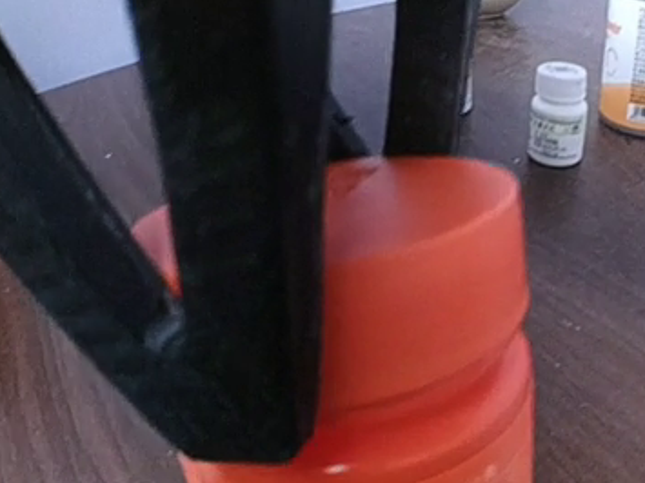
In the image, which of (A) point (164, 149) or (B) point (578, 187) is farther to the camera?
(B) point (578, 187)

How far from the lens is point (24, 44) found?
0.542 m

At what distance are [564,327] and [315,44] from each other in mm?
194

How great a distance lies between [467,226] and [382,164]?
30 mm

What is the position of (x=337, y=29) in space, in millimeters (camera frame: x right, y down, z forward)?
(11, -197, 554)

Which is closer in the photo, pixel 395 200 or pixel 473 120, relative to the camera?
pixel 395 200

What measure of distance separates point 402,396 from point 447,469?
11mm

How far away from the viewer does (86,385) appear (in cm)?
20.9

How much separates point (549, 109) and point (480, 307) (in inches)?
10.22

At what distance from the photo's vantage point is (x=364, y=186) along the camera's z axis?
0.077 m

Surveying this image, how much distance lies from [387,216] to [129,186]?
0.291 meters

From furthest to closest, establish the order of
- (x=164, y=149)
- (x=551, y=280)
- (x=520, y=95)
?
(x=520, y=95) → (x=551, y=280) → (x=164, y=149)

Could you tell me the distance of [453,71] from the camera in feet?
0.292

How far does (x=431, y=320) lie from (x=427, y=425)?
0.012 metres

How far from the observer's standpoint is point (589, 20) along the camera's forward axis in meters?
0.556

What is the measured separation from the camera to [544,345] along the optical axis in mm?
203

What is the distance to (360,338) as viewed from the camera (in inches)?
2.27

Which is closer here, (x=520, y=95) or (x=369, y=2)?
(x=520, y=95)

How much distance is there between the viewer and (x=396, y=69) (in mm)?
92

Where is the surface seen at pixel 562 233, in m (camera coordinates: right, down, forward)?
(0.105, -0.004, 0.257)

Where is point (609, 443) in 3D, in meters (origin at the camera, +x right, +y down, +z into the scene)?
(0.086, 0.061, 0.164)

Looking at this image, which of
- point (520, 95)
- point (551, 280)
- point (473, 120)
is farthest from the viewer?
point (520, 95)

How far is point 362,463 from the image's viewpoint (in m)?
0.062
